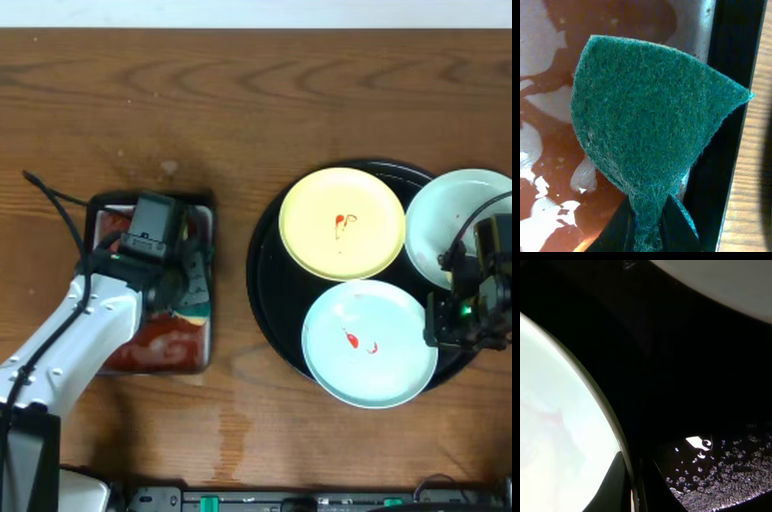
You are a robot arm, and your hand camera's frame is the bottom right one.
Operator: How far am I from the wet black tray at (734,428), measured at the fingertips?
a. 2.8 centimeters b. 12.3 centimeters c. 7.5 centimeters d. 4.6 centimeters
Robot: d
